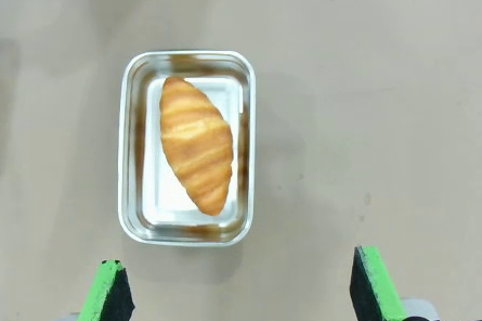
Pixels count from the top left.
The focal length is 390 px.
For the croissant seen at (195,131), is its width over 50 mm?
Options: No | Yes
Yes
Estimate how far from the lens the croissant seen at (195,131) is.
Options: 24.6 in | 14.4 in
14.4 in
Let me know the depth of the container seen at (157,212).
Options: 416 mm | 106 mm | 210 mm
416 mm
